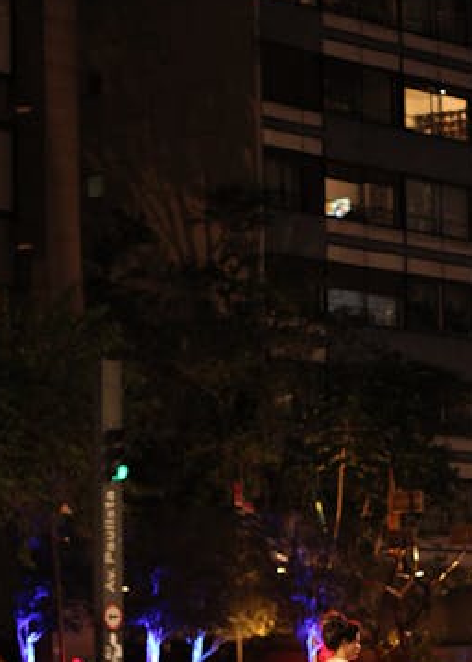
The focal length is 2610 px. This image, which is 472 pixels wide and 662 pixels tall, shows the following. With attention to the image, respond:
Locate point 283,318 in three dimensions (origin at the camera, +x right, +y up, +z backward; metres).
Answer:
(1.17, 0.32, -65.26)

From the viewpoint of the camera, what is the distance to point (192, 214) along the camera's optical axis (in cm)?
7767

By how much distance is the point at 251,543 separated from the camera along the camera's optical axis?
66.5m

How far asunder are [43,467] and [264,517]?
21421 mm

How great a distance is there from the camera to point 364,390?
67014mm

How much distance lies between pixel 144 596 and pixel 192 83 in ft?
58.8

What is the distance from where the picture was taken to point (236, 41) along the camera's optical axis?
7927cm

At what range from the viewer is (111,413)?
129 ft

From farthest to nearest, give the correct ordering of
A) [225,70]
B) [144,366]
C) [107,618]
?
[225,70] → [144,366] → [107,618]

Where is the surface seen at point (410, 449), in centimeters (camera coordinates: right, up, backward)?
(437, -296, -6541)

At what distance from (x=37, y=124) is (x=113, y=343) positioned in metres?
17.6

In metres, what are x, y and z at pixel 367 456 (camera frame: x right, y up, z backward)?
(3.30, -3.13, -65.23)

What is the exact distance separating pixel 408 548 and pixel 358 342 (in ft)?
43.2

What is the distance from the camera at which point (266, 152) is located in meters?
79.1

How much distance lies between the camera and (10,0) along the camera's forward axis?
223ft

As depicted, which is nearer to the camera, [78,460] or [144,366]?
[78,460]

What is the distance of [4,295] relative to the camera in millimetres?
49949

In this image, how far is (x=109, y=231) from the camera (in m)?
78.1

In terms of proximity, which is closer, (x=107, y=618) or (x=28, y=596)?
(x=107, y=618)

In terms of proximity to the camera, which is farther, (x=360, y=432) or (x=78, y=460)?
(x=360, y=432)

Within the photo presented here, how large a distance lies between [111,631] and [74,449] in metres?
6.70

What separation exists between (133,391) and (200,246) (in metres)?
24.2

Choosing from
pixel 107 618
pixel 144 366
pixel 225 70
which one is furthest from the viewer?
pixel 225 70
